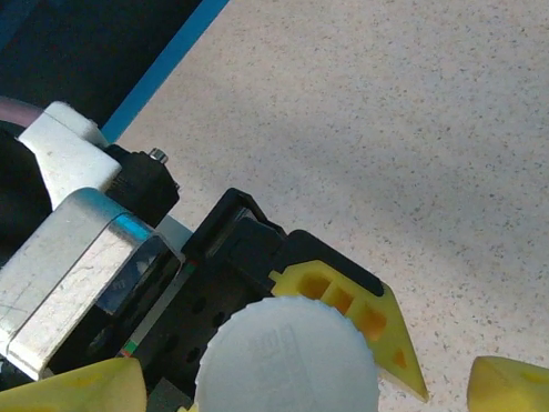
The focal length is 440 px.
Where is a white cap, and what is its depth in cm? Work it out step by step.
Location: (288, 380)
Edges: (196, 388), (377, 388)
Apparent size = 377 - 196 = 181 px
True size: about 3.8 cm
Depth = focal length * true size / apparent size = 440 * 3.8 / 181 = 9.2 cm
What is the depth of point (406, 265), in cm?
37.7
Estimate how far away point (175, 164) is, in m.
0.574
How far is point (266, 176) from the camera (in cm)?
49.2
